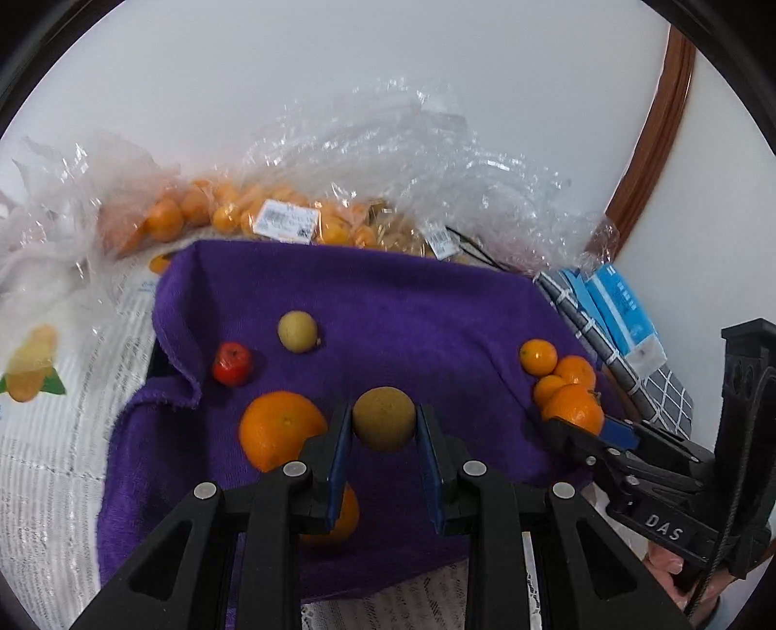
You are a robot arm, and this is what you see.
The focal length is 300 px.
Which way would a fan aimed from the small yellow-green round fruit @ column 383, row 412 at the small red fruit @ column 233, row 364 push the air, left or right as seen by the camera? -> left
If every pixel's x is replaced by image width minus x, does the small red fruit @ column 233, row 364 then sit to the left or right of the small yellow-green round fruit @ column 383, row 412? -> right
